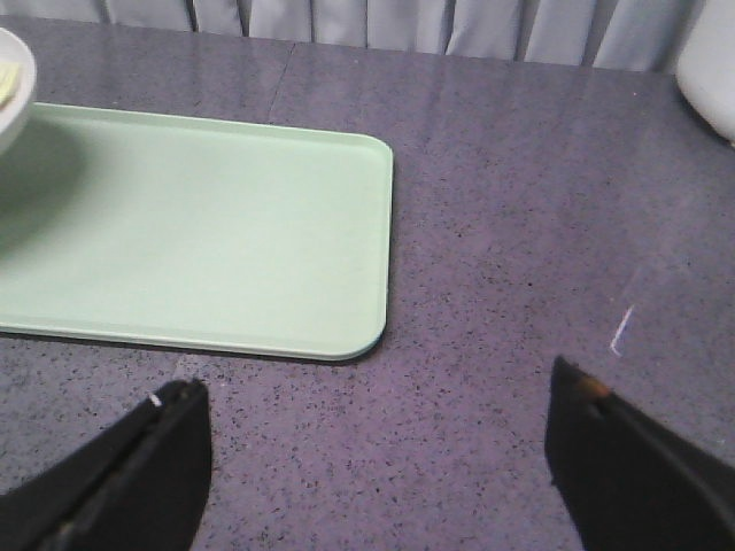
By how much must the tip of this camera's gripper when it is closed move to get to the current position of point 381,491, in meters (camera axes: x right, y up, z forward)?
(0.006, -0.088, 0.180)

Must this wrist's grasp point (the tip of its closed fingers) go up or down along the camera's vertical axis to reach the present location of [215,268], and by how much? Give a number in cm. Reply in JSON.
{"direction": "up", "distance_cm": 2.8}

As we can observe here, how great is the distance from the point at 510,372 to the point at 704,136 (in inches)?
16.08

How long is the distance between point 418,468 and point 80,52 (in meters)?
0.604

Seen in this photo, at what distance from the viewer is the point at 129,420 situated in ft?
0.309

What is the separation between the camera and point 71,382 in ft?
1.094

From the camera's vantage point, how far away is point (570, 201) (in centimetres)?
49.6

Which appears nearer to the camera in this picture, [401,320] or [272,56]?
[401,320]

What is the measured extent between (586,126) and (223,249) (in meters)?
0.403

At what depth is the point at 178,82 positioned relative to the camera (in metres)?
0.614

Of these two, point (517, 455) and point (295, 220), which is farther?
point (295, 220)

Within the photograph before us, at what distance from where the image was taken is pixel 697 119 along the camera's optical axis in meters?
0.621

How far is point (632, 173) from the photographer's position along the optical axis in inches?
21.06

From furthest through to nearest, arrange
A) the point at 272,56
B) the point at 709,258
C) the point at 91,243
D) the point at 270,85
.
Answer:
the point at 272,56 > the point at 270,85 > the point at 709,258 > the point at 91,243

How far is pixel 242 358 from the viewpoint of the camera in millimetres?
353

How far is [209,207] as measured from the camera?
0.456 m

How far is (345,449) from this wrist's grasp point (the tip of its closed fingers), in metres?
0.209

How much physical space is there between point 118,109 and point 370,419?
0.418m

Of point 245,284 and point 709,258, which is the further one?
point 709,258

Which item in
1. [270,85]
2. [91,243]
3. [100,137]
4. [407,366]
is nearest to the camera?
[407,366]

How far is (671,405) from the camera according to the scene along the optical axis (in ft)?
1.140

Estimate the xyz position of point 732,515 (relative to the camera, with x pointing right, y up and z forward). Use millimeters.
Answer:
(42, -29, 65)

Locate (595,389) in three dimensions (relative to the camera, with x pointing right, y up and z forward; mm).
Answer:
(41, -23, 101)

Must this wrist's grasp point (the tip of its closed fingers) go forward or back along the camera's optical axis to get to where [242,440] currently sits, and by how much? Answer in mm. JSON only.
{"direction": "forward", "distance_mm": 197}

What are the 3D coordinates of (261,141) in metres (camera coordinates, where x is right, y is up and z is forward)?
(-0.097, 0.113, 0.533)

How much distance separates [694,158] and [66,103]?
2.038 feet

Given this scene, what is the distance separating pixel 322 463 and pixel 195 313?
134 mm
